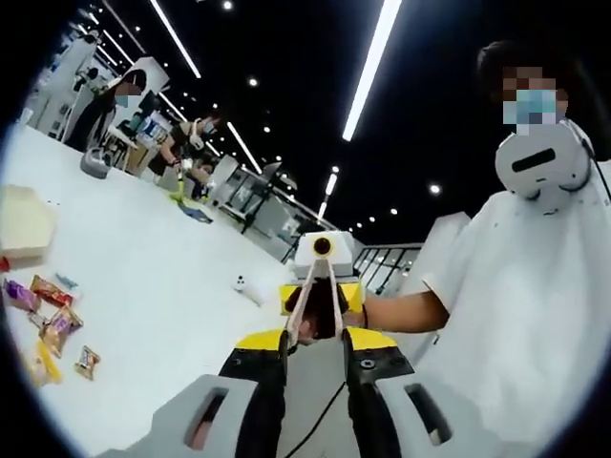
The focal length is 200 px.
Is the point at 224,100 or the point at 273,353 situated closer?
the point at 273,353

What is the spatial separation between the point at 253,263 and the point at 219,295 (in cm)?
61.7

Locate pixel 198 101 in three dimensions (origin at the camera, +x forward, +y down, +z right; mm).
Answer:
(4074, -3705, -3154)

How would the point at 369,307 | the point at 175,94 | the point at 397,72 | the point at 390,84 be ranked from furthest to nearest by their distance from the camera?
1. the point at 175,94
2. the point at 390,84
3. the point at 397,72
4. the point at 369,307

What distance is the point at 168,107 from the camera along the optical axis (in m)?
3.635

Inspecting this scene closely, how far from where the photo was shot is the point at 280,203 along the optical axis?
5.604 m

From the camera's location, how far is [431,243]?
282.7 centimetres

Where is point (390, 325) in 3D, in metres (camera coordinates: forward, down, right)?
(0.328, 0.169, 0.147)

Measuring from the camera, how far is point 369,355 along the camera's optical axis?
0.246 ft

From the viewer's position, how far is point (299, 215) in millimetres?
5518

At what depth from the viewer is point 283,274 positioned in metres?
1.403

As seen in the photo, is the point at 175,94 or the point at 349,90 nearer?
the point at 349,90

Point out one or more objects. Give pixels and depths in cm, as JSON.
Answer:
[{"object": "bare forearm", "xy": [406, 310], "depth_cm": 33.9}]

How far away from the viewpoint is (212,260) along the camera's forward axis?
0.735m

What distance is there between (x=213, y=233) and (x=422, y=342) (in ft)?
5.845

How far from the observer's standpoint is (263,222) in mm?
5370

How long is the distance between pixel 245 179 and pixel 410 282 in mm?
5071

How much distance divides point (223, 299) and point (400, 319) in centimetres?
46.1
